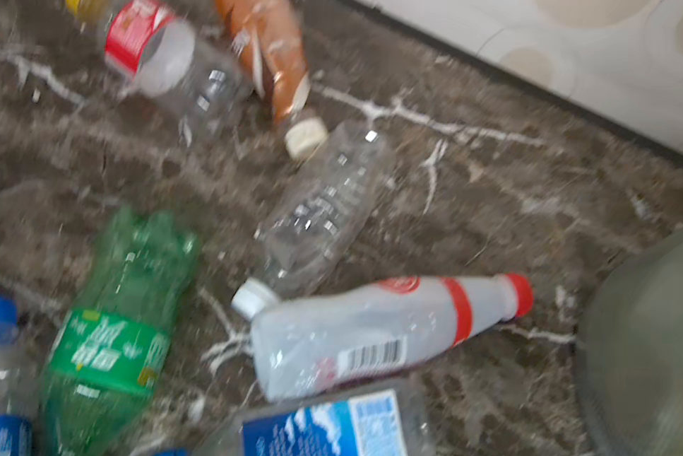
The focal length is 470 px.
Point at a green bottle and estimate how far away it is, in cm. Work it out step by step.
Location: (110, 348)
Opposite edges: (55, 342), (157, 377)
Span in pixels = √((157 - 55)² + (377 - 342)²) = 108 px
Actual span ≈ 5.7 cm
Depth = focal length × actual span / span in pixels = 470 × 5.7 / 108 = 24.8 cm
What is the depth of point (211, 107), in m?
0.347
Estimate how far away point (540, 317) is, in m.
0.374
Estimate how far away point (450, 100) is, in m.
0.442
